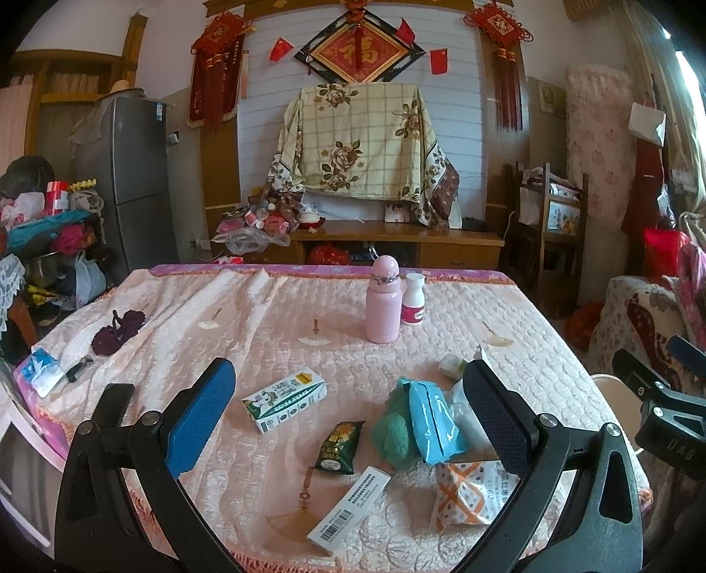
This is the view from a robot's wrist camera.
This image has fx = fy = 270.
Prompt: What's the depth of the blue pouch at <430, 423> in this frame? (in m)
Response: 0.284 meters.

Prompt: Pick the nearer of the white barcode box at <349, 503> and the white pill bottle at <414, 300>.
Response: The white barcode box.

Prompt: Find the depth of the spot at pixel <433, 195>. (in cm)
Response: 153.4 centimeters.

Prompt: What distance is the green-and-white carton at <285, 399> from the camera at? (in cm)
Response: 34.6 centimeters.

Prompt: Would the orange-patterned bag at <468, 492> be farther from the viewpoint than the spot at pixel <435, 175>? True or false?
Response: False.

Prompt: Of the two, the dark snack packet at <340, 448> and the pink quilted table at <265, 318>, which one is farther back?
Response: The pink quilted table.

